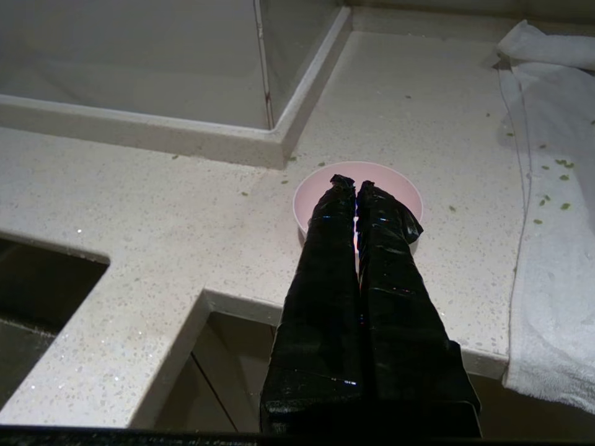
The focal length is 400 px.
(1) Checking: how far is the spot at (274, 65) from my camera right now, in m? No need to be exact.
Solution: Approximately 0.45 m
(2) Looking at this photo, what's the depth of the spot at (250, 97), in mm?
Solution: Approximately 455 mm
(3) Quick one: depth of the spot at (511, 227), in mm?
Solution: Approximately 420 mm
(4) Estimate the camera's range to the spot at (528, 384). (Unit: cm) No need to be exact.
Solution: Approximately 32 cm
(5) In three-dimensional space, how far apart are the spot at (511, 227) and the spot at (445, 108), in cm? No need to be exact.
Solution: Approximately 23 cm
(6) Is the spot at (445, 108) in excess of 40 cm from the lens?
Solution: Yes
